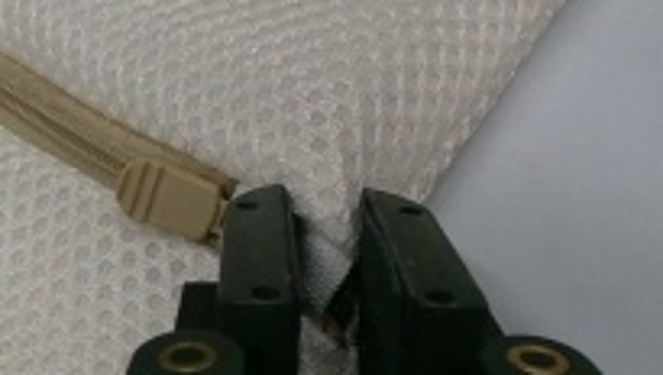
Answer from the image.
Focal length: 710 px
ok so pixel <625, 147> and pixel <312, 195>, which one is further away from the camera in this shot
pixel <625, 147>
How far away does pixel <422, 40> sit from the point where this was shot? In meters, please.
0.108 meters
pixel <318, 114> further than 0.041 meters from cam
Answer yes or no.
yes
From the camera, how far is pixel <189, 72>? In meters, please.
0.108 meters
What is the distance between the camera and pixel <415, 121>? In meters, please.
0.105 meters
Estimate the real-world distance between pixel <318, 114> and pixel <625, 147>. In meters, please.
0.059 meters
